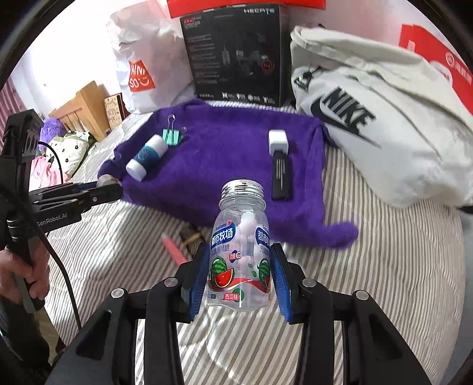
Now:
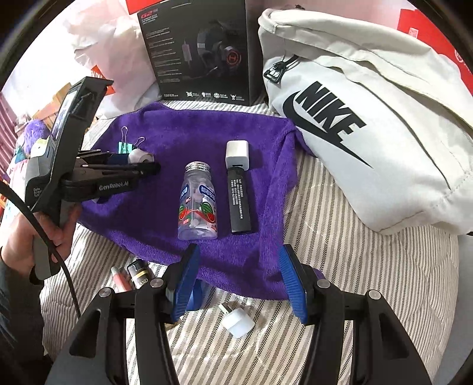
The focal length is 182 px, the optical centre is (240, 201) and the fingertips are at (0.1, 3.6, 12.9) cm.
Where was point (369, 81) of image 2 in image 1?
[377, 86]
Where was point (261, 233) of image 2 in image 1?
[303, 196]
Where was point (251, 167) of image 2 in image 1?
[289, 152]
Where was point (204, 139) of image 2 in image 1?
[245, 130]
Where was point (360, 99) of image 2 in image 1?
[371, 99]
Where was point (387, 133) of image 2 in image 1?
[392, 124]
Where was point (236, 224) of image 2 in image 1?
[276, 194]
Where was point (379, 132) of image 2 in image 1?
[387, 124]
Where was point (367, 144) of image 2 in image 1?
[378, 132]
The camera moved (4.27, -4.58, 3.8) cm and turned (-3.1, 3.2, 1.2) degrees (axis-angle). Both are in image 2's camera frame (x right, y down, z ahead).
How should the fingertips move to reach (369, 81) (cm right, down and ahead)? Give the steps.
In image 1: (377, 86)
Lens distortion: too large to triangulate
Depth ≈ 11.4 cm
Right of the camera ≈ 12.5 cm
Down from the camera ≈ -11.7 cm
Offset = (right, down, depth) − fingertips = (12.5, -11.7, 11.4) − (0.1, 3.6, 12.9) = (12.4, -15.3, -1.5) cm
Between the fingers? no
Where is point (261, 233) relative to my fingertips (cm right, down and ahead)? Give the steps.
In image 1: (303, 196)
Lens distortion: small
Without the rotation = (303, 196) rotated by (3.1, -3.2, -1.2) degrees = (292, 185)
Parallax in y = 185 − 233 = -48 px
Pixels from centre = 185 − 201 = -16 px
Depth = (focal length × move down − pixels from centre × move ahead) / parallax = (182 × (-4.58) − (-16) × 3.8) / (-48) = (-833.56 − (-60.8)) / (-48) = -772.76 / (-48) = 16.1 cm
Right of the camera = (x − centre x) × depth / focal length = (261 − 240) × 16.1 / 182 = 1.9 cm
Down from the camera = (y − centre y) × depth / focal length = (233 − 201) × 16.1 / 182 = 2.8 cm
Offset = (right, down, depth) − fingertips = (1.9, 2.8, 16.1) − (0.1, 3.6, 12.9) = (1.8, -0.8, 3.2) cm
Between the fingers? no
